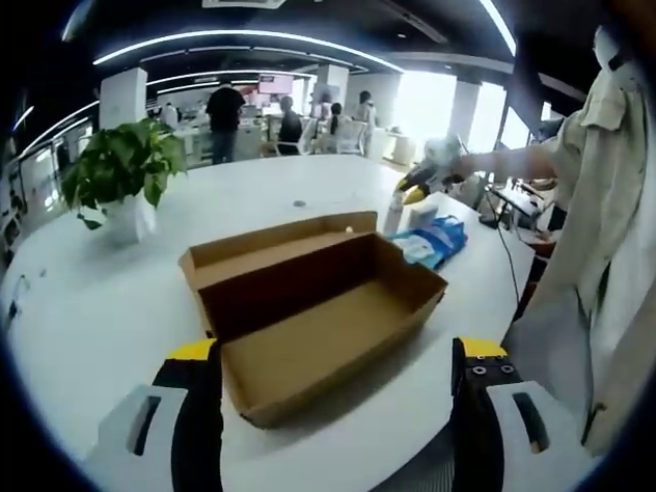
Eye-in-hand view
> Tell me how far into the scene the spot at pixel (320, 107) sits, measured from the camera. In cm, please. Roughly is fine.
The depth is 328cm.
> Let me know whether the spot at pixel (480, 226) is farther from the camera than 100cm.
No
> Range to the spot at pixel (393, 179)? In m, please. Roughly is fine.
The spot at pixel (393, 179) sits about 0.97m away.
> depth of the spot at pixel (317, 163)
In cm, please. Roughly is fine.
104cm.
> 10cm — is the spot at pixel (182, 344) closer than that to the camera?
No
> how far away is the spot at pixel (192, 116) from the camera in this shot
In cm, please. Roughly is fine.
About 426cm.
